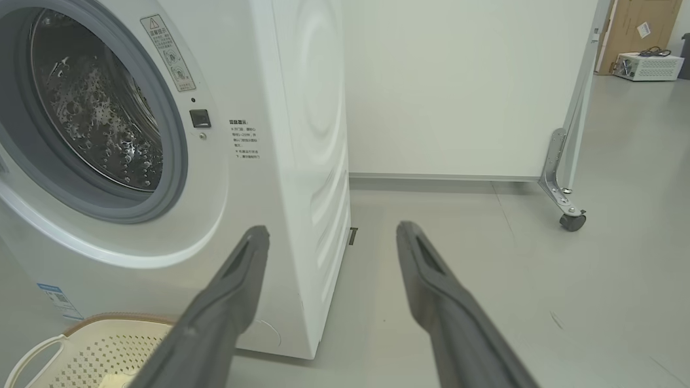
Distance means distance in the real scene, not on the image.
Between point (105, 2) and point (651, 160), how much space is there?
1661mm

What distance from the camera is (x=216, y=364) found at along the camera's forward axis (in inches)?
2.78

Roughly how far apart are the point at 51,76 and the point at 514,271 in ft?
3.28

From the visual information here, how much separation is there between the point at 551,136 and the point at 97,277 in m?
1.16

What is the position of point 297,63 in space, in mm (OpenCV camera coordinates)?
(-59, -163, 406)

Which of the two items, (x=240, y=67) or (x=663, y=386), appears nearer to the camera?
(x=240, y=67)

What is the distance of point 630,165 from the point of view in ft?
3.94

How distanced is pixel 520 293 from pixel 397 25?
0.71 m

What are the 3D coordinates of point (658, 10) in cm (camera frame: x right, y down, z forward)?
(215.0, -126.0, 219.9)

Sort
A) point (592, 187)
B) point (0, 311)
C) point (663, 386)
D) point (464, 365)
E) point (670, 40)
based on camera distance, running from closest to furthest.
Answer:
point (464, 365) → point (663, 386) → point (0, 311) → point (592, 187) → point (670, 40)

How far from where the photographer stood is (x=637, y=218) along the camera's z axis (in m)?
0.93

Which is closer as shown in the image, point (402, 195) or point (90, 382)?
point (90, 382)

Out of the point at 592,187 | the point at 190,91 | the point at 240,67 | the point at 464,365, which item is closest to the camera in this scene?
the point at 464,365

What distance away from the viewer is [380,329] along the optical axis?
66.9 centimetres

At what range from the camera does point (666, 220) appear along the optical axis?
913mm

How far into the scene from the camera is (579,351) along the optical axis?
60.5 centimetres

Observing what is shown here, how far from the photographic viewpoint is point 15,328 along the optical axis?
0.70m

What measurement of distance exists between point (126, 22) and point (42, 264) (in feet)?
1.72

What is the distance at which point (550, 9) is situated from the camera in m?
0.80

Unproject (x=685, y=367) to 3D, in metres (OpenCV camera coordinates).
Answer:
(0.596, 0.304, 0.562)

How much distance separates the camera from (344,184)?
2.592 feet

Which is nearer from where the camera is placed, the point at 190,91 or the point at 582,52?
the point at 190,91

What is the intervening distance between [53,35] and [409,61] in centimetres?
76.3
